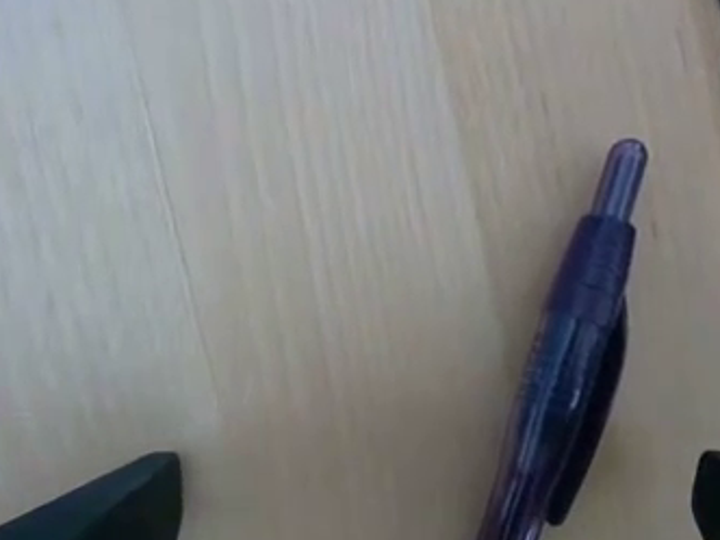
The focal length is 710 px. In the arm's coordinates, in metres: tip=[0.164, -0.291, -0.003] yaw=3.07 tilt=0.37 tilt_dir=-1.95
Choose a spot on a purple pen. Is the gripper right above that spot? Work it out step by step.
Purple pen: at (547, 434)
Where the gripper would land: (430, 486)
Gap right in the picture ~ 0.015 m
Gap up in the picture ~ 0.008 m
Picture right, in the arm's axes = (cos(yaw), sin(yaw)) = (cos(3.07), sin(3.07)) = (-0.997, 0.072)
Picture up, in the arm's axes = (-sin(yaw), cos(yaw)) = (-0.072, -0.997)
Move = gap right * picture right + gap up * picture up = 0.015 * (-0.997, 0.072) + 0.008 * (-0.072, -0.997) = (-0.016, -0.007) m
New position = tip + move = (0.164, -0.291) + (-0.016, -0.007) = (0.148, -0.298) m
Length of the move = sqrt((-0.016)**2 + (-0.007)**2) = 0.017 m
Lined up (within 0.02 m)? 0.017 < 0.02, so yes
